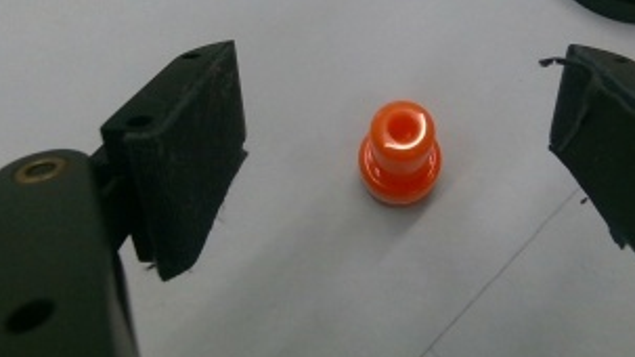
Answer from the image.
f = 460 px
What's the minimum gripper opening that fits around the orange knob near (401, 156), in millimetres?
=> 25 mm
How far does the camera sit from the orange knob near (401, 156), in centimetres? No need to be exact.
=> 12 cm
